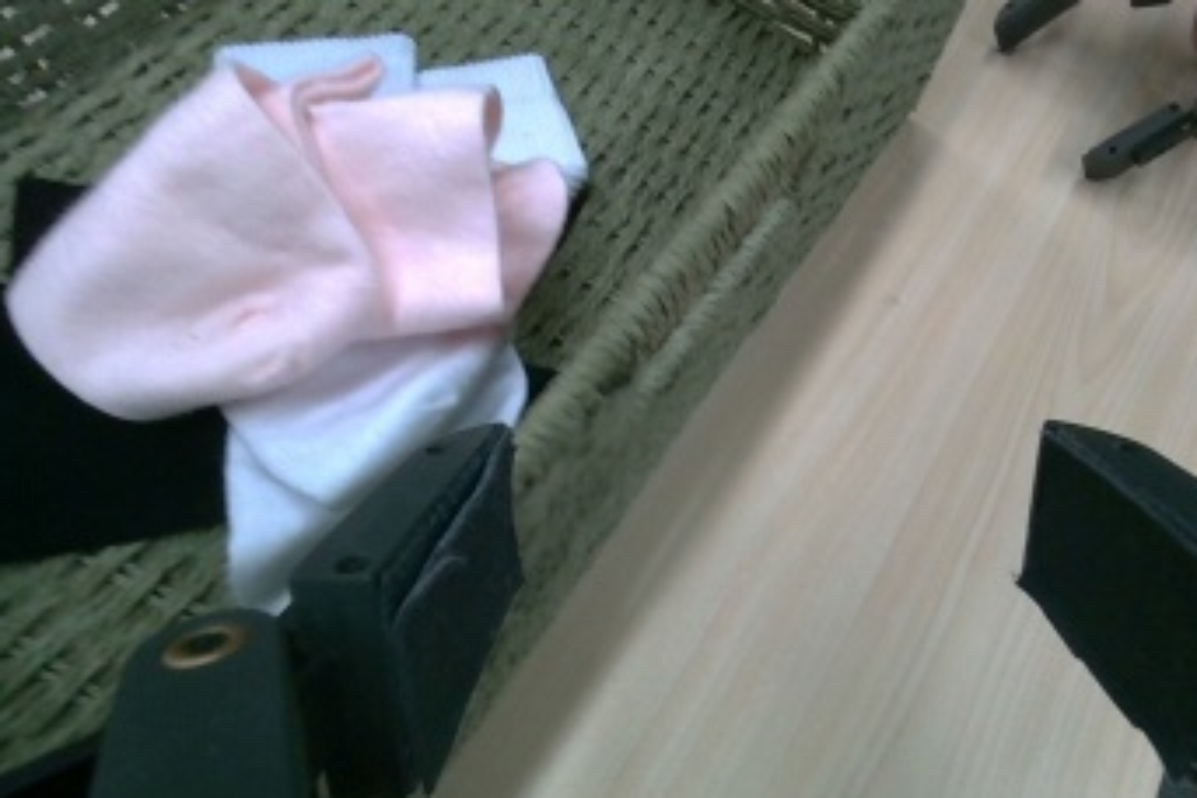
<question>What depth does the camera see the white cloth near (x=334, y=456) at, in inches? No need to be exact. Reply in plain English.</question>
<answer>From the viewpoint of this photo, the white cloth near (x=334, y=456) is 7 inches away.</answer>
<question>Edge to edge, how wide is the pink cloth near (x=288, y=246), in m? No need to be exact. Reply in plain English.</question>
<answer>To grasp the pink cloth near (x=288, y=246), the gripper must open about 0.08 metres.</answer>
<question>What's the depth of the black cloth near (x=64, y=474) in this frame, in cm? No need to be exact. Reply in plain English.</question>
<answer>Relative to the camera, the black cloth near (x=64, y=474) sits at a depth of 20 centimetres.</answer>
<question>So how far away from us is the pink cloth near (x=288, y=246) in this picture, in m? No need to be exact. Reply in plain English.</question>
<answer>Looking through the camera, the pink cloth near (x=288, y=246) is about 0.19 metres away.</answer>
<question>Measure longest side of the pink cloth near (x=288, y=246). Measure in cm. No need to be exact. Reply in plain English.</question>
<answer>From one end to the other, the pink cloth near (x=288, y=246) is roughly 12 centimetres.</answer>
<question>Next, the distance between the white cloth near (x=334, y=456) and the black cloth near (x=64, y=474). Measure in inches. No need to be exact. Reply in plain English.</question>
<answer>The straight-line distance between the white cloth near (x=334, y=456) and the black cloth near (x=64, y=474) is 3 inches.</answer>
